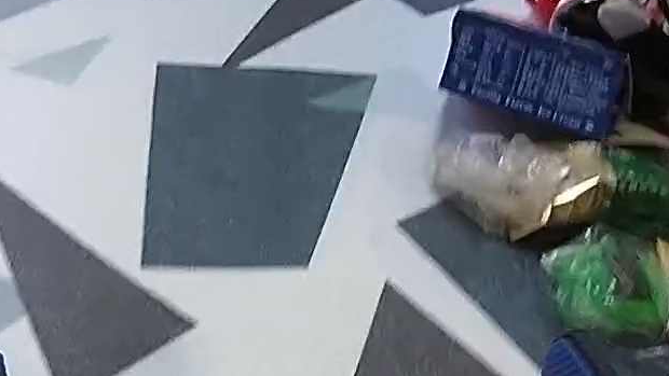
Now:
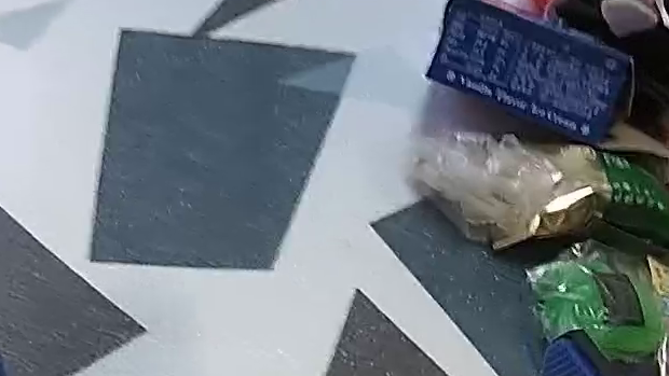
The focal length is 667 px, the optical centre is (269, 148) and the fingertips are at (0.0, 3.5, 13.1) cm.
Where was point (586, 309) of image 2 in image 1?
[598, 285]
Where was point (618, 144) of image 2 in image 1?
[623, 139]
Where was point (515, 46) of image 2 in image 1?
[519, 55]
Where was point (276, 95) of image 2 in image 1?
[305, 115]
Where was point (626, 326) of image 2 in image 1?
[636, 301]
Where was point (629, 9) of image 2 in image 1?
[624, 13]
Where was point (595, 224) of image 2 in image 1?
[603, 211]
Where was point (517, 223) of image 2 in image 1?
[530, 215]
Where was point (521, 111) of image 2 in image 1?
[529, 114]
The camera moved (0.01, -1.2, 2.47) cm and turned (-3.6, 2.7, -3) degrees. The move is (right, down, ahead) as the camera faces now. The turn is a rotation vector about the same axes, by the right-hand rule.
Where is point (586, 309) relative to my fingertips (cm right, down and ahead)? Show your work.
Same point in image 1: (598, 285)
Lens distortion: noticeable, but triangulation still works here
Corrected for the turn = (598, 285) rotated by (3.6, -2.7, 3) degrees = (550, 255)
Parallax in y = 255 - 309 = -54 px
Pixels from centre = 255 - 148 = 107 px
Depth = (focal length × move down - pixels from centre × move ahead) / parallax = (667 × (-1.2) - 107 × 2.47) / (-54) = (-800.4 - 264.29) / (-54) = -1064.69 / (-54) = 19.7 cm
Right of the camera ≈ 10.5 cm
Down from the camera ≈ 5.3 cm
Offset = (right, down, depth) - fingertips = (10.5, 5.3, 19.7) - (0.0, 3.5, 13.1) = (10.5, 1.8, 6.6) cm
Between the fingers? no
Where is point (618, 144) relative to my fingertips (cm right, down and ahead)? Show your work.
Same point in image 1: (623, 139)
Lens distortion: too large to triangulate
Estimated depth ≈ 25.5 cm
Right of the camera ≈ 14.8 cm
Down from the camera ≈ -0.2 cm
Offset = (right, down, depth) - fingertips = (14.8, -0.2, 25.5) - (0.0, 3.5, 13.1) = (14.8, -3.7, 12.4) cm
Between the fingers? no
